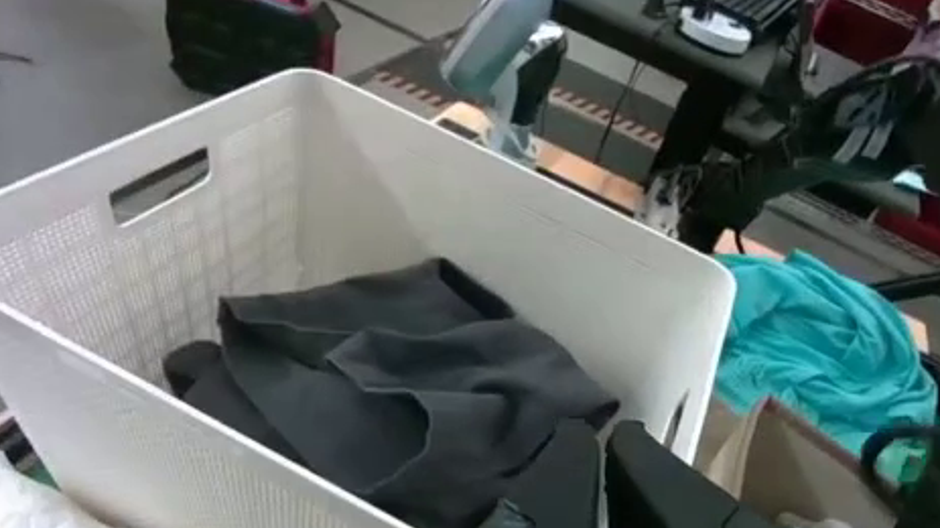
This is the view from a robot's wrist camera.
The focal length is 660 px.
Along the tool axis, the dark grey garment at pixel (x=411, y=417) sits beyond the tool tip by 232 millimetres.
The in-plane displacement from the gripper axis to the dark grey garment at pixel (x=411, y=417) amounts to 84 millimetres left and 113 millimetres down.
